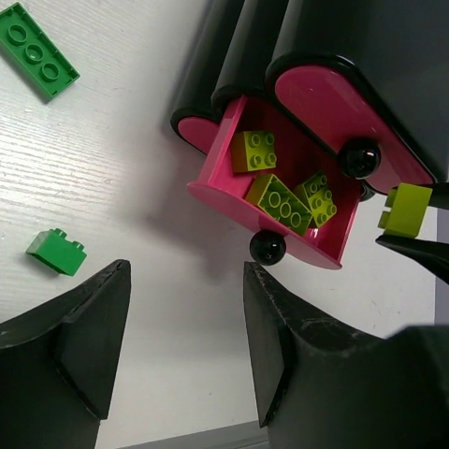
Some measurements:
Which side of the yellow-green lego at 408,200, left or right, should a spoon go if it must sit between the yellow-green lego at 408,200 and the dark green lego at 13,30 in the picture?
left
If a gradient fades the image to black at its bottom edge, which of the dark green lego at 13,30 or the yellow-green lego at 408,200 would be dimmed more?
the yellow-green lego
Consider two statements: the dark green lego at 13,30 is to the right of the yellow-green lego at 408,200, and the dark green lego at 13,30 is to the left of the yellow-green lego at 408,200. Which statement fails, the second claim or the first claim?
the first claim
Which of the yellow-green lego at 408,200 or the dark green lego at 13,30 sits with a smaller gap to the image's lower border?
the yellow-green lego
